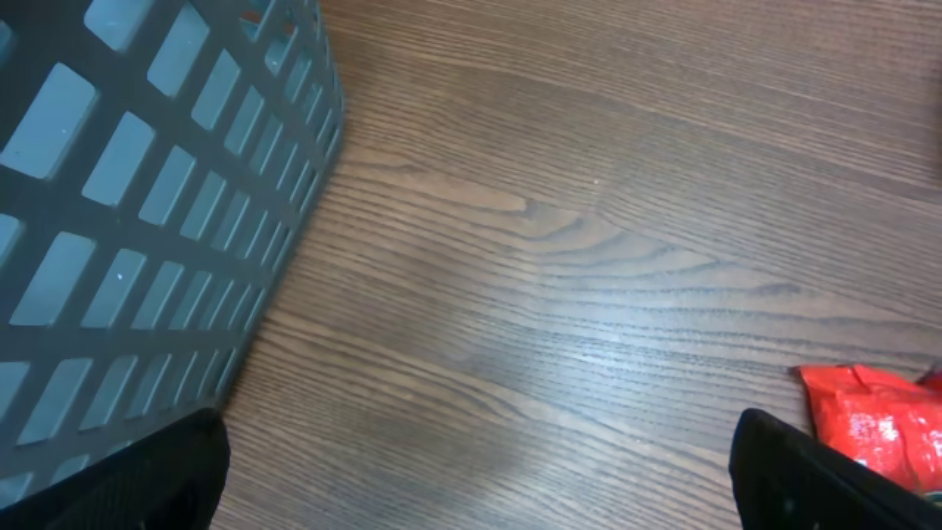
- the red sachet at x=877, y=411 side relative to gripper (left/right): right
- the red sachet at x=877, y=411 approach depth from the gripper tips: 13.4 cm
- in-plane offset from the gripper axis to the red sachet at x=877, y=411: right 22.9 cm, down 11.9 cm
